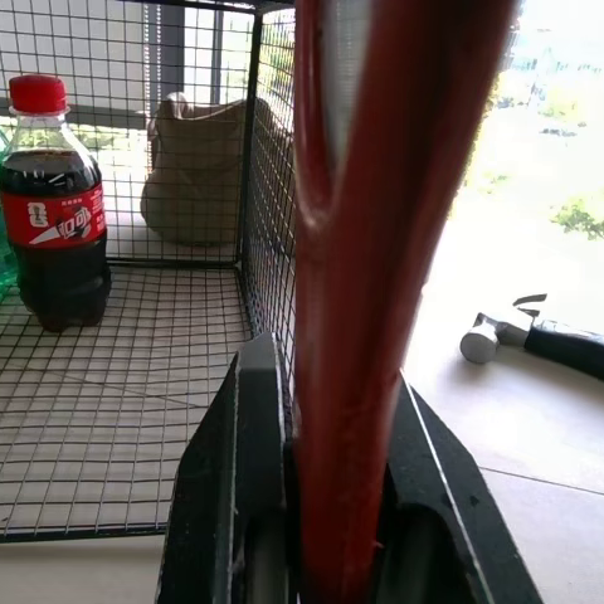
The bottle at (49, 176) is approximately 2.2 inches in width.
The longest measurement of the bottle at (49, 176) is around 5.9 inches.
